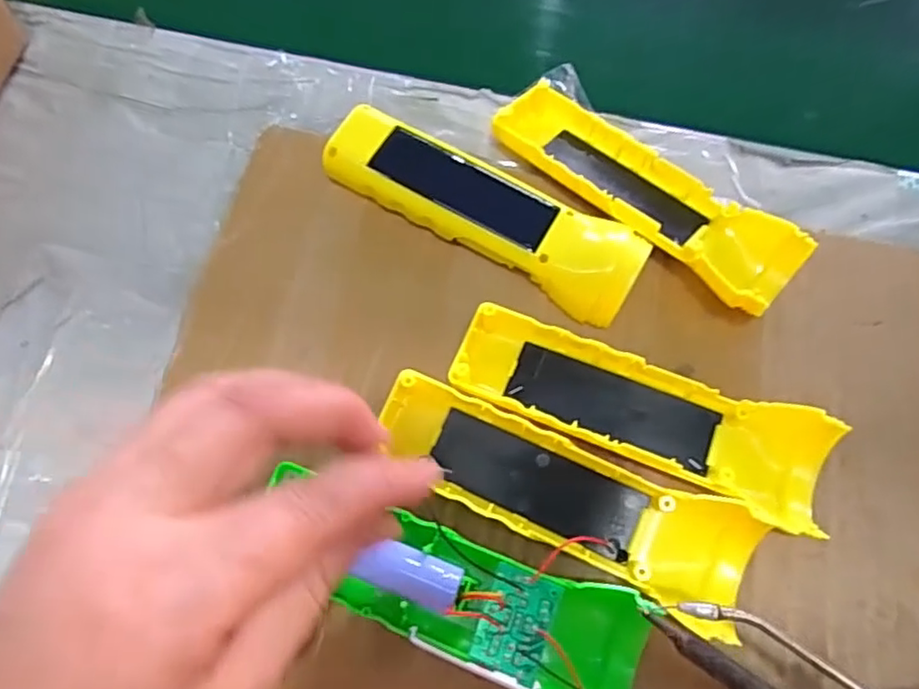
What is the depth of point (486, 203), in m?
0.290
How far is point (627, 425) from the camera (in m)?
0.264
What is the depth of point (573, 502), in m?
0.249
